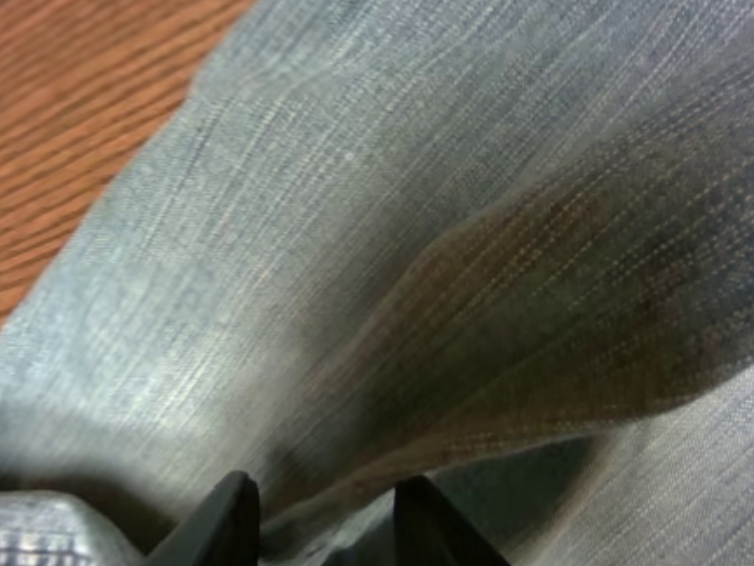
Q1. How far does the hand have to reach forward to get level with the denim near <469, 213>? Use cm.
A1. 5.0 cm

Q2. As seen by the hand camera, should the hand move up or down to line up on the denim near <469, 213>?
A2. up

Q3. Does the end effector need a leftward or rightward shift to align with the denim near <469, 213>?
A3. right

